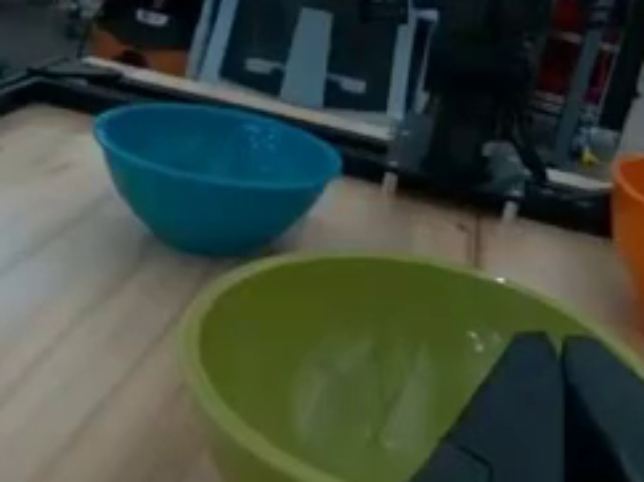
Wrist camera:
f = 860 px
Of the spot at [306, 234] and the spot at [359, 374], which is a longer way from the camera? spot at [306, 234]
Of the spot at [210, 25] and the spot at [327, 157], which is a longer way from the camera? spot at [210, 25]
Of the spot at [496, 136] and the spot at [38, 467], which is a longer way from the camera? spot at [496, 136]
Distance of the spot at [343, 30] from the lens in mm? Number only. 2291
I'd like to know the distance between the spot at [210, 25] and the spot at [359, 374]. Answer in mm. Number only. 2090
Distance between the spot at [327, 157] and the spot at [343, 30] please
Answer in mm. Number only. 1771
